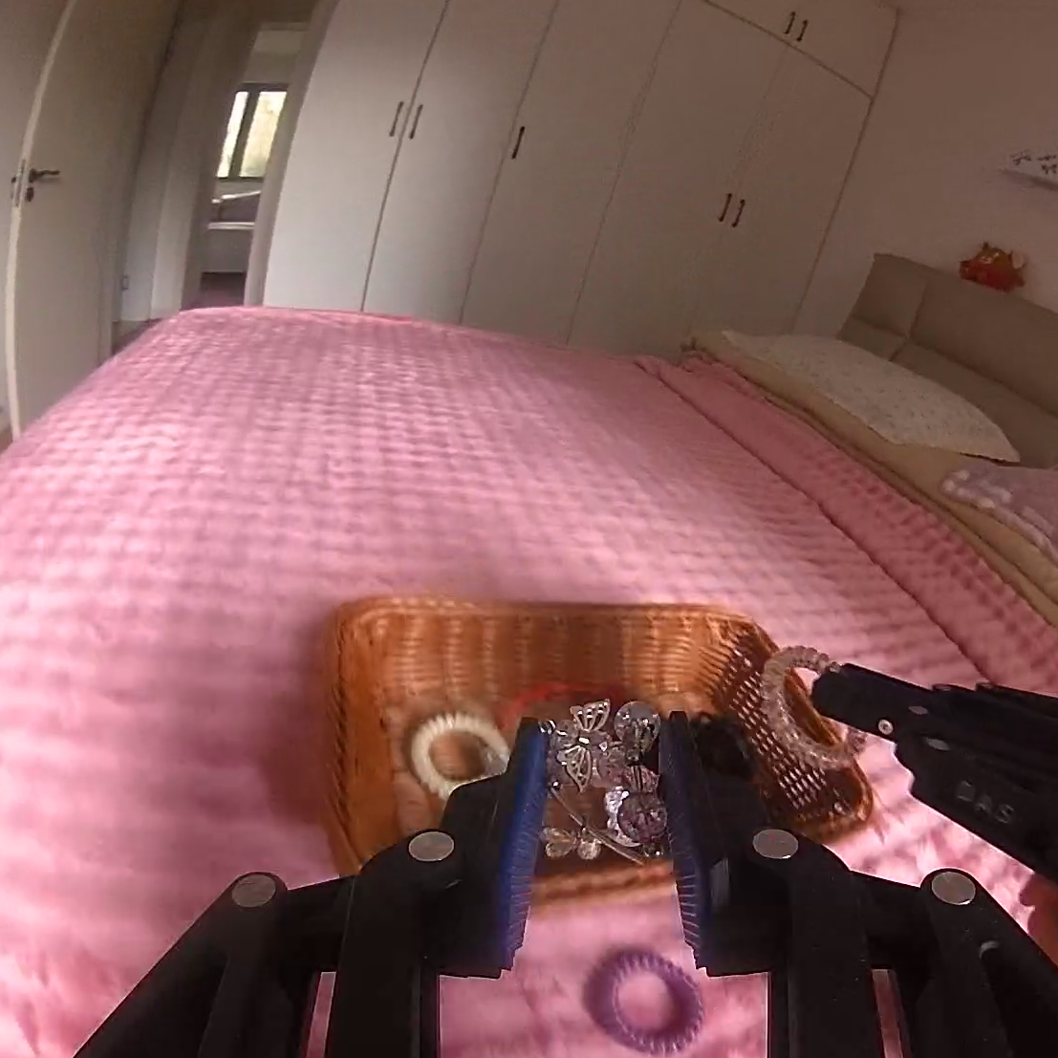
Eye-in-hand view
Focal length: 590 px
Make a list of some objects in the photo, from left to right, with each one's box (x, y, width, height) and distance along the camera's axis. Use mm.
brown wicker basket: [328, 598, 544, 304]; 330 mm
white spiral hair tie: [409, 712, 100, 90]; 304 mm
purple spiral hair tie: [587, 950, 117, 106]; 229 mm
white pillow: [723, 332, 297, 131]; 1066 mm
red figurine: [960, 243, 66, 49]; 1302 mm

